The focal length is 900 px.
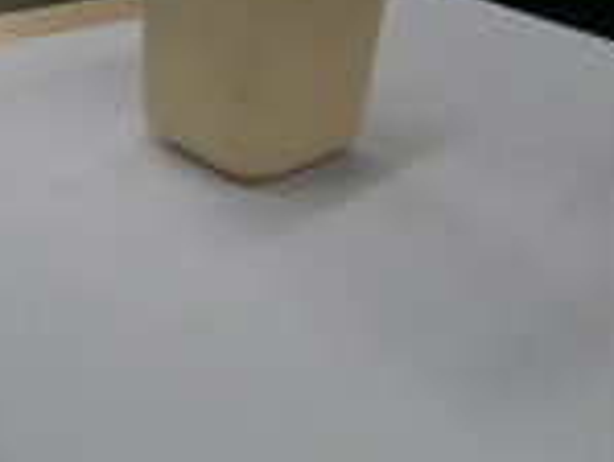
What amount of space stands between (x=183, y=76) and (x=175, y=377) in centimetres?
15.5

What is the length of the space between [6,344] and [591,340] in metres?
0.201

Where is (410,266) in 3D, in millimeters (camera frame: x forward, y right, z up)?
(349, 39, -14)

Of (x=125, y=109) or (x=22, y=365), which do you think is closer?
(x=22, y=365)

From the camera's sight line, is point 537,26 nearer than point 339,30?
No

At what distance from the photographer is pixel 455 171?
43.4 centimetres

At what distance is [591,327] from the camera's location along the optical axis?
0.328m

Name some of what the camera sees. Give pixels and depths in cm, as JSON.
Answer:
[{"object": "cup", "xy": [265, 26], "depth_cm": 35.5}]

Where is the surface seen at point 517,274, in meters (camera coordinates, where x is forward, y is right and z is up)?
(0.355, 0.082, -0.018)

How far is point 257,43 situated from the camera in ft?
1.175

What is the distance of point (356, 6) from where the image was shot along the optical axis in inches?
14.97

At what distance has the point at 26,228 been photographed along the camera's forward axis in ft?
1.106

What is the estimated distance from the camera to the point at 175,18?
1.226 feet

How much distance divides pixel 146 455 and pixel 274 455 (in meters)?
0.036

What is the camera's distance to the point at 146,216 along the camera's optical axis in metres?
0.357

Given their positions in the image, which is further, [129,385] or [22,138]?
[22,138]

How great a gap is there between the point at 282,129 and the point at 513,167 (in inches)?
5.06

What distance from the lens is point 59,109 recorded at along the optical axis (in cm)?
43.6
